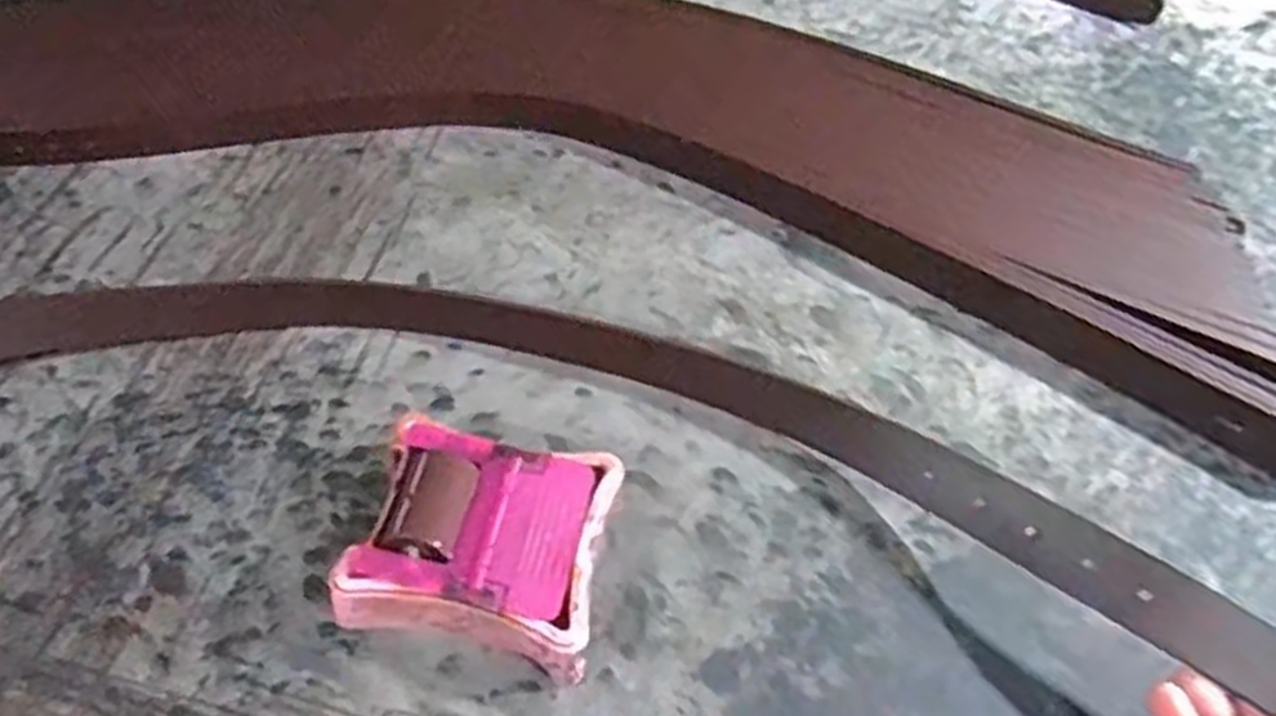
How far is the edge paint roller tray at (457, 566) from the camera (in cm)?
46.7
